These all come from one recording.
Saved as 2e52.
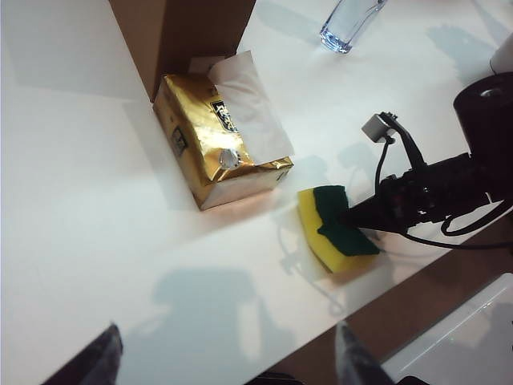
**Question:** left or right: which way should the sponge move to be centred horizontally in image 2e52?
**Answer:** Left.

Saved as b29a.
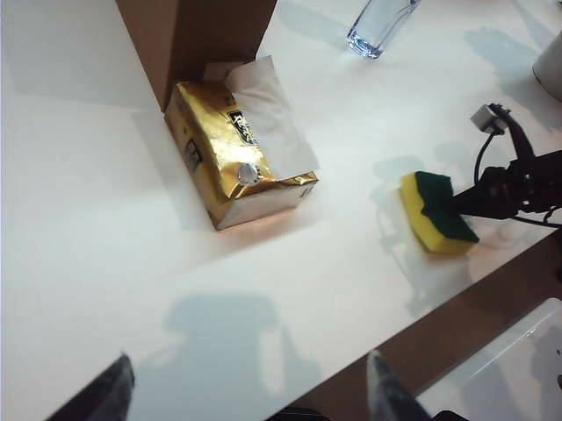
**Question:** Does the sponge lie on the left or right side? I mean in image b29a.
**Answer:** Right.

